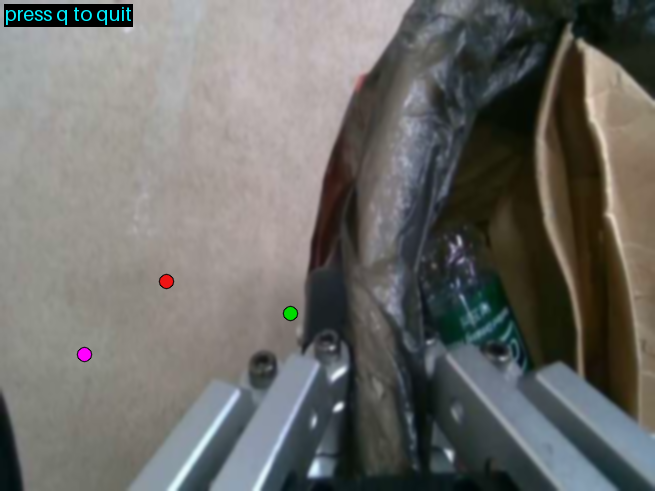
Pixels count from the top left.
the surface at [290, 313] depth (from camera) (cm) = 38.5
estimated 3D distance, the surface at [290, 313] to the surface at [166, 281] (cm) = 14.1
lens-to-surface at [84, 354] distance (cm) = 33.4
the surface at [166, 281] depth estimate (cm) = 37.1
